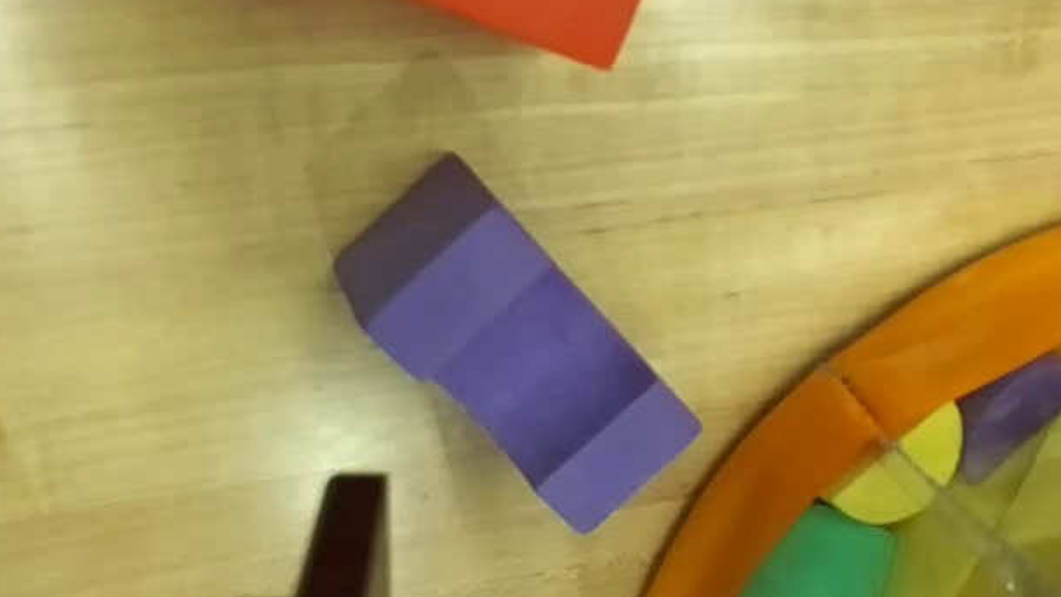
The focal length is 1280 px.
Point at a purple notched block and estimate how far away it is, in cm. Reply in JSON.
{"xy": [465, 300], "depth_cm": 25.7}
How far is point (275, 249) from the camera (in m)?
0.284
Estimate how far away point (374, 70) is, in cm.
27.3
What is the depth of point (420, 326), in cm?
25.7
